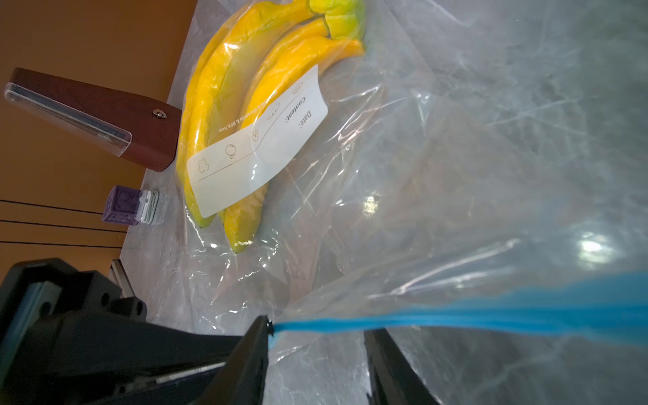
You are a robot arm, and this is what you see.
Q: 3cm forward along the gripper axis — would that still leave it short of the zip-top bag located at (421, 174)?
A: Yep.
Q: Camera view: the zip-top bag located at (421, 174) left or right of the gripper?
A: Right.
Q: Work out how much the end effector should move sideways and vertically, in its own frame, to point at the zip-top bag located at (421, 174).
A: Right: 6.0cm, up: 4.0cm.
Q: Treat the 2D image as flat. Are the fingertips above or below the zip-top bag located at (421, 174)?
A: Below.
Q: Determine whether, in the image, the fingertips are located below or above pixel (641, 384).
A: Above.
